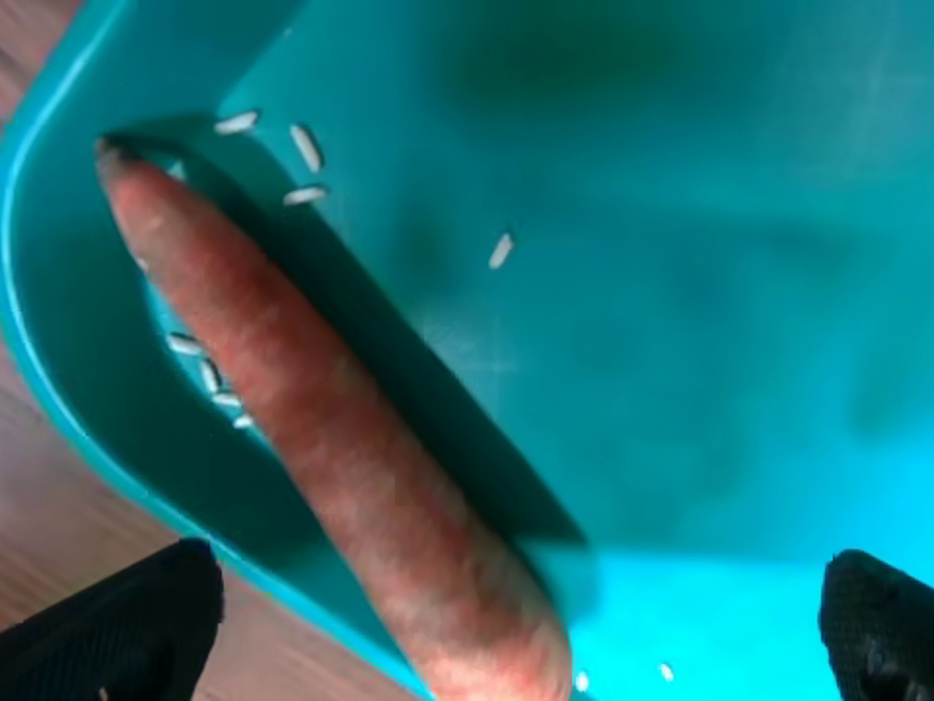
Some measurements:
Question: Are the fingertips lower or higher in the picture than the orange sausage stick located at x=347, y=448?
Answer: lower

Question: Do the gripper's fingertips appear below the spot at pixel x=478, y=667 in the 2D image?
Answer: no

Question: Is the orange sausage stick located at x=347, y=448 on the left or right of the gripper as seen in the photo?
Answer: left

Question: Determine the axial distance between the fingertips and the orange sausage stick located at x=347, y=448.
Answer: ~1.1 centimetres

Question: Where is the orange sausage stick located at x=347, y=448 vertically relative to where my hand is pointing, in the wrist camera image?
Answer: up: 1.6 centimetres

